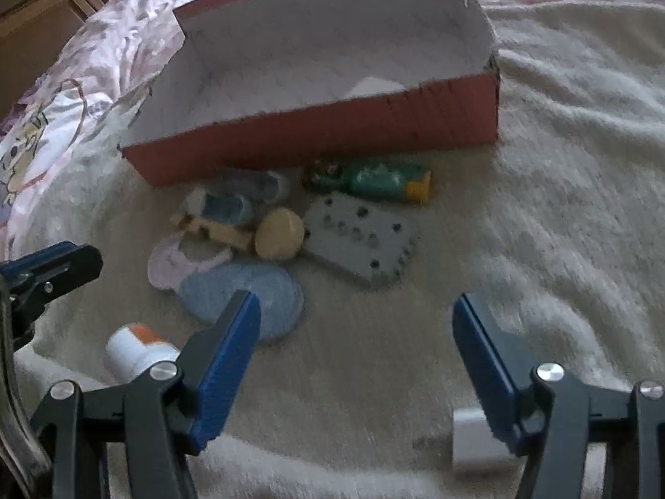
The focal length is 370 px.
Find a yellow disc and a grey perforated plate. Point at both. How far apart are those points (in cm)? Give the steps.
Yellow disc: pixel (278, 234), depth ≈ 19.8 cm
Grey perforated plate: pixel (360, 240), depth ≈ 19.4 cm
Difference in the image plane ≈ 4.4 cm
Depth difference = 19.8 - 19.4 = 0.4 cm
Straight-line distance = √(difference in the image plane² + depth difference²) = √(4.4² + 0.4²) = 4.4 cm
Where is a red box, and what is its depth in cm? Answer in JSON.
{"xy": [321, 143], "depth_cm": 22.1}
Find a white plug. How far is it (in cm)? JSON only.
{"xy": [475, 445], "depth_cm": 10.8}
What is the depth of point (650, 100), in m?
0.200
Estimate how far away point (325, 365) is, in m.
0.164
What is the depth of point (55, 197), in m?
0.303
